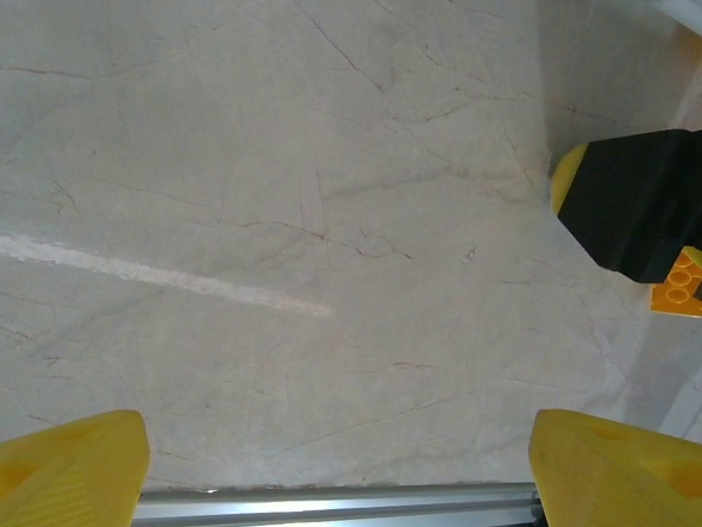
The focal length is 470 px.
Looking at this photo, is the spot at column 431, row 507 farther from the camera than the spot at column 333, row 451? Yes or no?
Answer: Yes
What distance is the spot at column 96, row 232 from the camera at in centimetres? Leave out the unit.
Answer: 16.7
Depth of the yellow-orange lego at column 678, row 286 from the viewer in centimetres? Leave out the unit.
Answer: 31.9
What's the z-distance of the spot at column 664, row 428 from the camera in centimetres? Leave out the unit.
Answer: 47.3
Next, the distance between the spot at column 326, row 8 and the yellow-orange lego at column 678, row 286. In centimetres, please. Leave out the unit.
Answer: 29.5
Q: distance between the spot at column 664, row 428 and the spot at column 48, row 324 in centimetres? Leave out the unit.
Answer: 54.1
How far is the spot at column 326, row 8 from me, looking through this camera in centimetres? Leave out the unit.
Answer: 16.9
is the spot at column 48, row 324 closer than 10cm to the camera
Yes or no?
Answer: No
